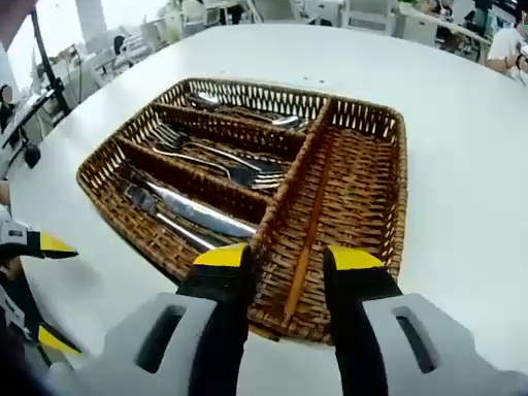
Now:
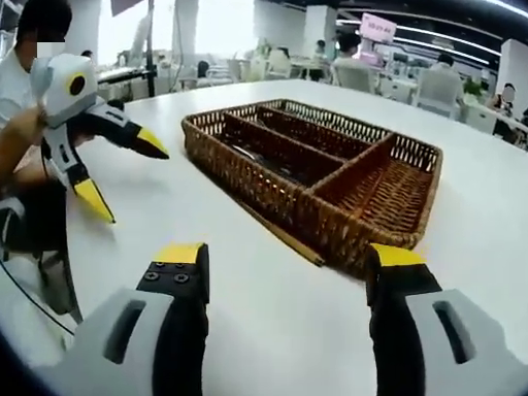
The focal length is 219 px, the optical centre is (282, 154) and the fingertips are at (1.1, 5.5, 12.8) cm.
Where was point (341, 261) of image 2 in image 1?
[303, 322]
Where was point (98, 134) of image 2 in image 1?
[19, 255]
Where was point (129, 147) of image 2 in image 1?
[44, 257]
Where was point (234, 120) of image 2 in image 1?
[130, 147]
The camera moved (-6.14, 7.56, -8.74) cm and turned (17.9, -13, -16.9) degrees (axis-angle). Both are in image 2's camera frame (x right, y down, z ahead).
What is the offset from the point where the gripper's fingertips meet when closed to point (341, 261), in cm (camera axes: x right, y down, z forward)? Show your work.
In image 1: (303, 322)
Lens distortion: too large to triangulate
Depth ≈ 15.9 cm
Right of the camera ≈ 4.8 cm
Down from the camera ≈ 8.8 cm
From the fingertips = (right, down, depth) - fingertips = (4.8, 8.8, 15.9) - (1.1, 5.5, 12.8) = (3.7, 3.3, 3.1) cm
Between the fingers? no
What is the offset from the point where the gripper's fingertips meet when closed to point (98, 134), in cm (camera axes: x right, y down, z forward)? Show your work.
In image 1: (19, 255)
Lens distortion: too large to triangulate
Depth ≈ 20.3 cm
Right of the camera ≈ -23.3 cm
Down from the camera ≈ -2.5 cm
From the fingertips = (right, down, depth) - fingertips = (-23.3, -2.5, 20.3) - (1.1, 5.5, 12.8) = (-24.4, -8.0, 7.5) cm
Between the fingers? no
